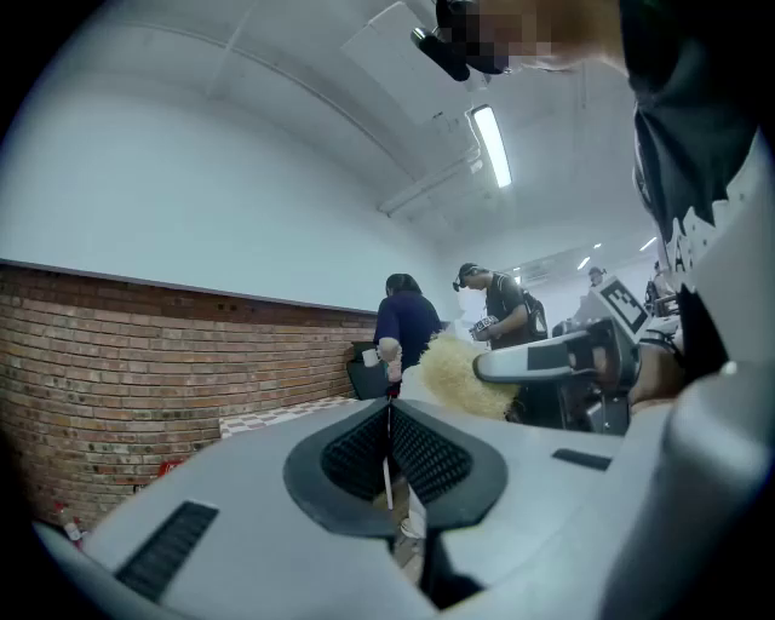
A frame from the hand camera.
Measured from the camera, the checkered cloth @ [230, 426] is 62.6 cm away.
